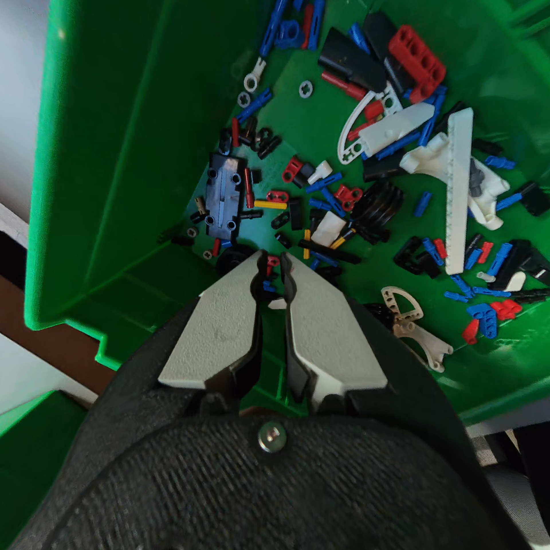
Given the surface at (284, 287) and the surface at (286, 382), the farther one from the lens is the surface at (286, 382).
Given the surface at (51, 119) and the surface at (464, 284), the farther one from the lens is the surface at (464, 284).
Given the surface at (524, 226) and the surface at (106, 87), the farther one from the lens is the surface at (524, 226).
